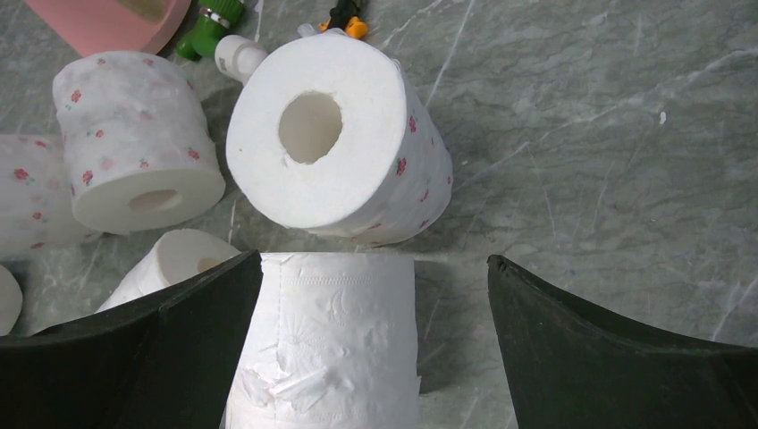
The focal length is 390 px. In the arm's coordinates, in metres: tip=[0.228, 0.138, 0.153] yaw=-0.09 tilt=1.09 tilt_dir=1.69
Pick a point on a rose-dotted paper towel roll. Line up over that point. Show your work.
Rose-dotted paper towel roll: pixel (140, 151)
Going straight down, the gripper lands at: (454, 272)
Error right in the image ≈ -0.208 m
Error up in the image ≈ 0.087 m
Image right, in the arm's axes = (cos(yaw), sin(yaw)) = (cos(-0.09), sin(-0.09)) = (0.996, -0.090)
Image up, in the arm's axes = (-sin(yaw), cos(yaw)) = (0.090, 0.996)
Move = error right × image right + error up × image up = -0.208 × (0.996, -0.090) + 0.087 × (0.090, 0.996) = (-0.199, 0.105) m
Target = tip + move = (0.228, 0.138) + (-0.199, 0.105) = (0.029, 0.243) m
Distance to move = √((-0.199)² + 0.105²) = 0.225 m
Lined up before moving (within 0.02 m)? 0.225 ≥ 0.02, so no
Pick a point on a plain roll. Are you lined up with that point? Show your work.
Plain roll: pixel (324, 375)
Going straight down, the gripper lands at: (454, 272)
Error right in the image ≈ -0.044 m
Error up in the image ≈ -0.054 m
Image right, in the arm's axes = (cos(yaw), sin(yaw)) = (cos(-0.09), sin(-0.09)) = (0.996, -0.090)
Image up, in the arm's axes = (-sin(yaw), cos(yaw)) = (0.090, 0.996)
Move = error right × image right + error up × image up = -0.044 × (0.996, -0.090) + (-0.054) × (0.090, 0.996) = (-0.049, -0.050) m
Target = tip + move = (0.228, 0.138) + (-0.049, -0.050) = (0.179, 0.088) m
Distance to move = √((-0.049)² + (-0.050)²) = 0.070 m
Lined up (within 0.02 m)? 0.070 ≥ 0.02, so no
